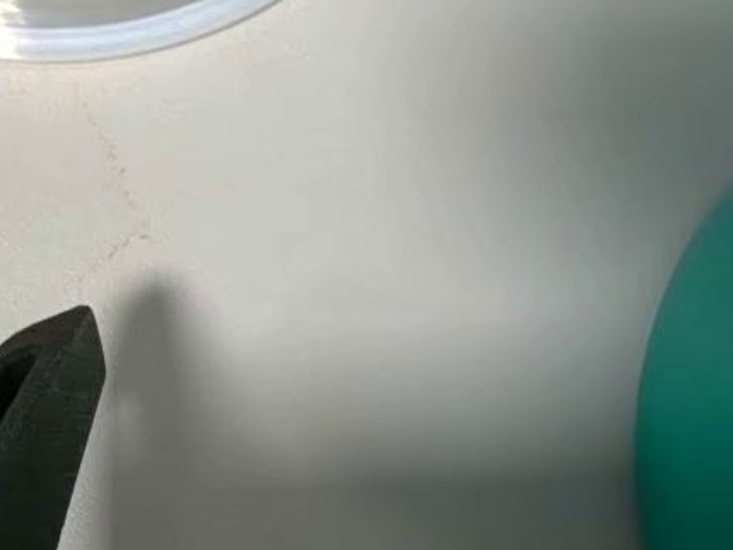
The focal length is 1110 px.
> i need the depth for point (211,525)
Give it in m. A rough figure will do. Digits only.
0.14
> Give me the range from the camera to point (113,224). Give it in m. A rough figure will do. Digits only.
0.15
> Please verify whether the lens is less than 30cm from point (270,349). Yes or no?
Yes
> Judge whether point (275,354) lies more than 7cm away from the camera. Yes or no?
Yes
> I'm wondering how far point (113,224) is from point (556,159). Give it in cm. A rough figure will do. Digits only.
6
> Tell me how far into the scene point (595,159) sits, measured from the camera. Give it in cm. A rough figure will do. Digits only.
16
